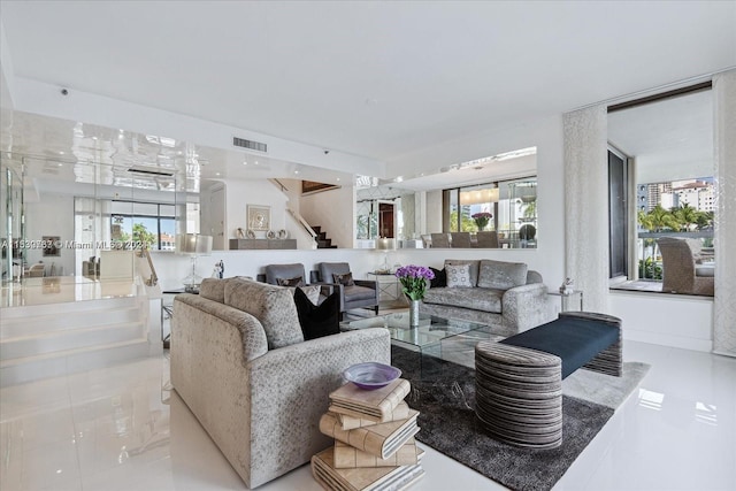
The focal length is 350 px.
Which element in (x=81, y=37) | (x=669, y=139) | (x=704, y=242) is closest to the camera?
(x=81, y=37)

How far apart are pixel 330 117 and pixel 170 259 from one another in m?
3.05

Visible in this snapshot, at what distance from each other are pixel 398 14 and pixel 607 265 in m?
3.78

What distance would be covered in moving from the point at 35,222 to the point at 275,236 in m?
4.87

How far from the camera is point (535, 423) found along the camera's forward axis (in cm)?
199

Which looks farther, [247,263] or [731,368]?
[247,263]

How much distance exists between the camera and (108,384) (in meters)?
3.08

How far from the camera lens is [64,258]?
7.13 m

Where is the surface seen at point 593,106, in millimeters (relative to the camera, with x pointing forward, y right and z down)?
(4383, 2837, -1747)

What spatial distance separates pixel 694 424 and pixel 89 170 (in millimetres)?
8672

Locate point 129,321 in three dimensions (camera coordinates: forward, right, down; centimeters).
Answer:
(425, -290, 92)

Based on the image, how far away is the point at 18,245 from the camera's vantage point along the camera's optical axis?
6.70 metres

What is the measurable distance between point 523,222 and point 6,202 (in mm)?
9493

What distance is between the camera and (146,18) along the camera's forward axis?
270cm

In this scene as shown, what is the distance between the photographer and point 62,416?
2473mm

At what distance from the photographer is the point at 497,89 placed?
395 cm

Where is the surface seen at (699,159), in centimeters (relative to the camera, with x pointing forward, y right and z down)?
(413, 392, -102)

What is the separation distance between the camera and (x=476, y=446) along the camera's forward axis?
202 cm

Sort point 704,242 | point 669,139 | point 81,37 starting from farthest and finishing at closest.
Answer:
point 669,139 > point 704,242 > point 81,37

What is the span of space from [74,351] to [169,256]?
173 centimetres

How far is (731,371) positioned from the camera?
10.3 feet

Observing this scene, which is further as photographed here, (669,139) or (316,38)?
(669,139)

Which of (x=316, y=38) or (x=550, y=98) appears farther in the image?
(x=550, y=98)
